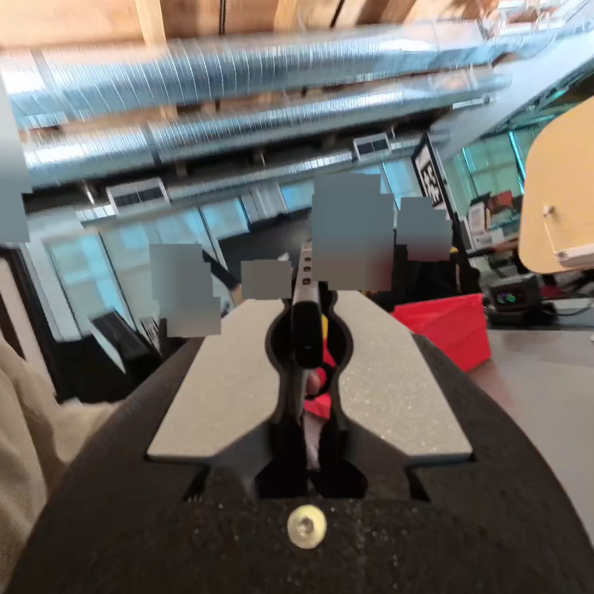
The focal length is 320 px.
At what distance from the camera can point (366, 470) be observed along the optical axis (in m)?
0.072

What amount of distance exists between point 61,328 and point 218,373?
5.453 metres

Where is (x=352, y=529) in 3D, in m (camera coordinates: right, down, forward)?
(0.009, 0.036, 0.048)

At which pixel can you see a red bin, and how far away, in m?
[448,328], 0.458 m

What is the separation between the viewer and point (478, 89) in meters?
4.571

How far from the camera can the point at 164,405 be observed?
0.245 ft

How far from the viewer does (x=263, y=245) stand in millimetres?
4201

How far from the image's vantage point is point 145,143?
331.6 cm

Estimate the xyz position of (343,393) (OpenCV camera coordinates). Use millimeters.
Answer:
(11, 23, 75)

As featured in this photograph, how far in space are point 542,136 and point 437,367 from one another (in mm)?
581

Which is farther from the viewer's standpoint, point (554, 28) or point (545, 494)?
point (554, 28)

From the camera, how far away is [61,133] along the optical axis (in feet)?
10.627

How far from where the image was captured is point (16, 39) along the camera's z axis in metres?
2.602

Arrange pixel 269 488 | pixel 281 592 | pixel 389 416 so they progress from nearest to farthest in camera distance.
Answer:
pixel 281 592 → pixel 389 416 → pixel 269 488

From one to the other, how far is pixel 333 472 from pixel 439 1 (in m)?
5.105

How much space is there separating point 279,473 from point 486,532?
0.138m

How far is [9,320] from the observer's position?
0.589 meters
